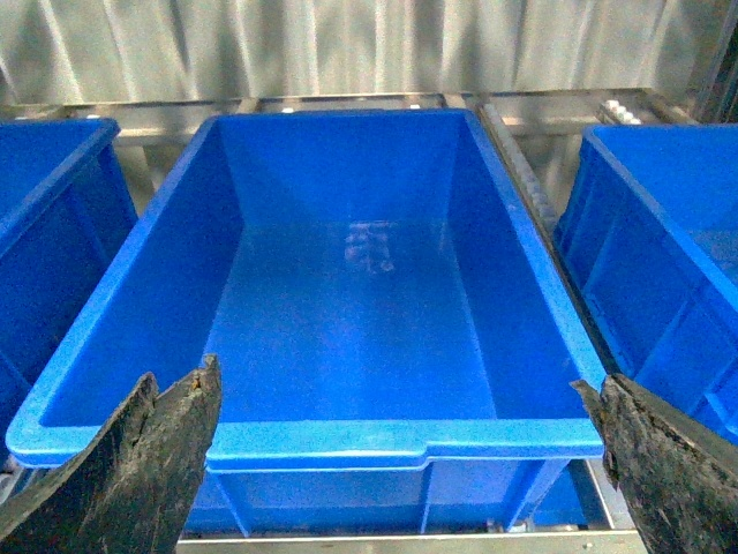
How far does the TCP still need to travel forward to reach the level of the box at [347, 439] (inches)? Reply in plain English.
Projected onto the approach axis, the distance from the fingertips to the box at [347, 439] comes to 3.8in.
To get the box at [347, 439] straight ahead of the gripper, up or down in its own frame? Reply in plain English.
In the gripper's frame, the vertical direction toward the box at [347, 439] is down.
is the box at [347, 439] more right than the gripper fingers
No
